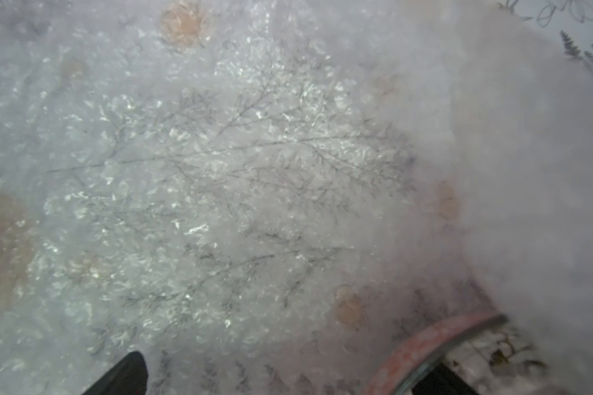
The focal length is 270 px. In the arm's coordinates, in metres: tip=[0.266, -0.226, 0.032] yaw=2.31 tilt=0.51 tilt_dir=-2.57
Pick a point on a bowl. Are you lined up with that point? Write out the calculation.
Bowl: pixel (425, 361)
Spot straight below the gripper: (269, 337)
Error right in the image ≈ 0.042 m
Error up in the image ≈ 0.008 m (as if seen from straight overhead; perspective puts the point's pixel below the landing spot)
Image right, in the arm's axes = (cos(yaw), sin(yaw)) = (cos(2.31), sin(2.31)) = (-0.674, 0.739)
Image up, in the arm's axes = (-sin(yaw), cos(yaw)) = (-0.739, -0.674)
Move = error right × image right + error up × image up = 0.042 × (-0.674, 0.739) + 0.008 × (-0.739, -0.674) = (-0.034, 0.026) m
Goal = tip + move = (0.266, -0.226) + (-0.034, 0.026) = (0.232, -0.200) m
Length of the move = √((-0.034)² + 0.026²) = 0.043 m
Lined up (within 0.02 m)? 0.043 ≥ 0.02, so no
